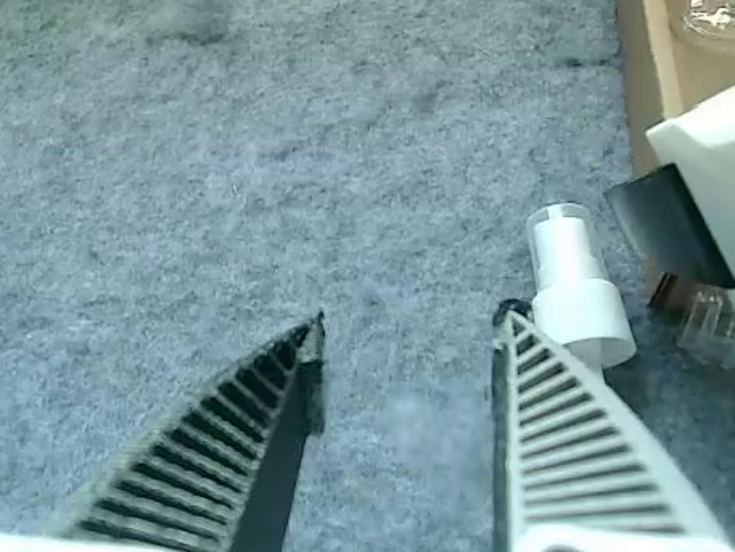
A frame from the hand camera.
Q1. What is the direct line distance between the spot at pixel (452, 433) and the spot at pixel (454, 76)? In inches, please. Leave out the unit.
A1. 4.8

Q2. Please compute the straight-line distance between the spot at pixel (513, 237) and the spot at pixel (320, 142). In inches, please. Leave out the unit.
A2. 2.9

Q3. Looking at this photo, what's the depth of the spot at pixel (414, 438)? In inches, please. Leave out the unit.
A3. 7.6

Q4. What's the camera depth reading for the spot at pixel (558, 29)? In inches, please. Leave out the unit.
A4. 9.8

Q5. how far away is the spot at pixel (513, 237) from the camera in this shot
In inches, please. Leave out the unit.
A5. 8.4

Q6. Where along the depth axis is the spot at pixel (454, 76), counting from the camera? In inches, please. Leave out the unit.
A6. 9.7

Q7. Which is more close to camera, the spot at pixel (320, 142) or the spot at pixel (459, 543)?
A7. spot at pixel (459, 543)

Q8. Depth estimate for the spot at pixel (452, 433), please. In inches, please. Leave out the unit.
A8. 7.5

